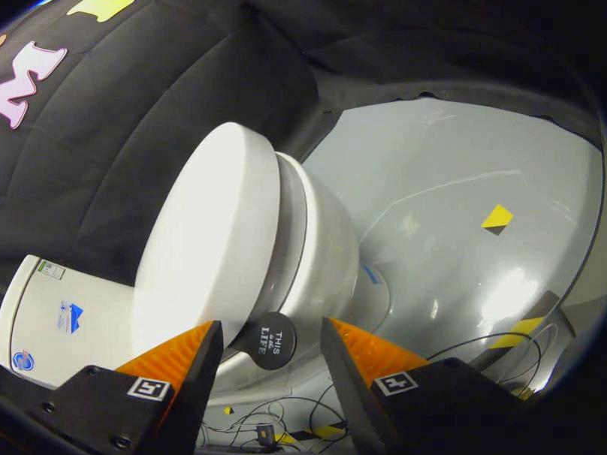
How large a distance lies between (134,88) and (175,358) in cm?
80.5

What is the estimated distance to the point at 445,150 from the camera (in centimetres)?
47.2

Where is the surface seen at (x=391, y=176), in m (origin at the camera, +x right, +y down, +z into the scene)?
(0.210, -0.135, 0.548)

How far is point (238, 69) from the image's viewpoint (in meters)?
0.623

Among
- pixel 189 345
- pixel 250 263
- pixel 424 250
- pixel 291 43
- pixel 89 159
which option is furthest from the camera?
pixel 291 43

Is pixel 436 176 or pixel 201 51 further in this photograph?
pixel 201 51

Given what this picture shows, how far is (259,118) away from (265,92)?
4.32 inches

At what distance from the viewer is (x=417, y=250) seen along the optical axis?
0.427 m

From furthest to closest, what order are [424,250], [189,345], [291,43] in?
[291,43] > [424,250] > [189,345]

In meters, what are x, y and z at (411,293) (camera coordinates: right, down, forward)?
(0.194, 0.131, 0.394)

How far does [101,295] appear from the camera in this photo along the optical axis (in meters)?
0.360

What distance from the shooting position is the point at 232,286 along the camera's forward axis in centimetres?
14.8

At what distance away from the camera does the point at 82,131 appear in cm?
46.3

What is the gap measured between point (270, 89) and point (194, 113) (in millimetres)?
275

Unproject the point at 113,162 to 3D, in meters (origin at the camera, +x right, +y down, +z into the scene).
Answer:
(-0.586, -0.239, 0.579)

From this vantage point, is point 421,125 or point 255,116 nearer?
point 421,125

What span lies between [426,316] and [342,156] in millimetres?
528

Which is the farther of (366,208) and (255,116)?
(255,116)

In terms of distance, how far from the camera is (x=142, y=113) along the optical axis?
55.0cm

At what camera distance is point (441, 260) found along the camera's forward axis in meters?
0.387

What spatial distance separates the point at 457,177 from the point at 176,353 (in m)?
0.543

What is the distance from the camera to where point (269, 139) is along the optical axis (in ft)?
2.706

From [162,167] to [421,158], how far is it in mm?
748
